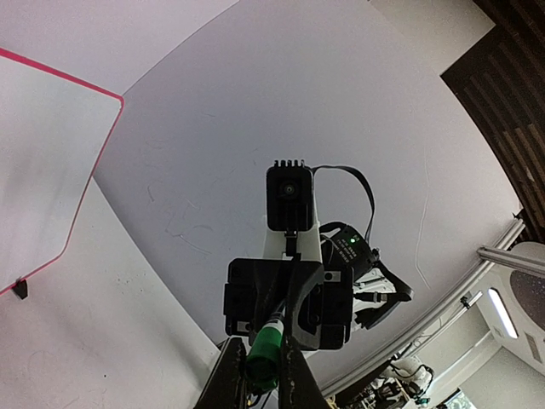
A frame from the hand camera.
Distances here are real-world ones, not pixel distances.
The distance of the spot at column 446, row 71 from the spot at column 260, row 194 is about 72.4 in.
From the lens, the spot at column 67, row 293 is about 15.9 in away.
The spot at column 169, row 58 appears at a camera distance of 30.3 in.
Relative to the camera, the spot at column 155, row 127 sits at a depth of 30.2 in.
